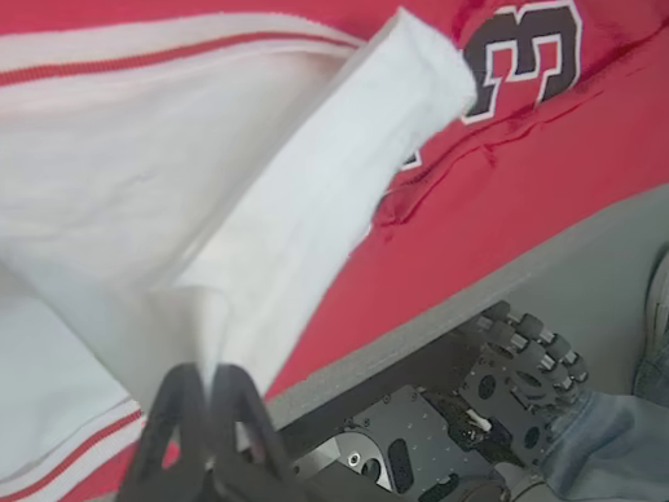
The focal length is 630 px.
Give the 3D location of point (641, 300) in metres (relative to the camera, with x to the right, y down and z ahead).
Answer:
(0.465, 0.081, 1.058)

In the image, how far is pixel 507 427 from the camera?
25.97 inches

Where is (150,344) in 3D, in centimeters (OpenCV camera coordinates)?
(-3.5, 1.8, 11.6)

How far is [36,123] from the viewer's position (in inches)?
5.66

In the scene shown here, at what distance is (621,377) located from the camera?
1.053 m

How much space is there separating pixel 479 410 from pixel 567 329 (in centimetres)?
32.8

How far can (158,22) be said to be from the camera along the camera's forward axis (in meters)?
0.173

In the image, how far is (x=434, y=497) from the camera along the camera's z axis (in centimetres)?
65.7

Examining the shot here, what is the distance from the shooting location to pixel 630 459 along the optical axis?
0.850 metres

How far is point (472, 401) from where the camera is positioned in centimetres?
64.6

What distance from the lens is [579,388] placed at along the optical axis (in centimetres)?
67.5

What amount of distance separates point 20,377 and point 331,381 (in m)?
0.150

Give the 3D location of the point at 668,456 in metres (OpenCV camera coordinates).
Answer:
(0.415, 0.259, 0.839)

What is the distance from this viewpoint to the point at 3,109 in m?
0.141
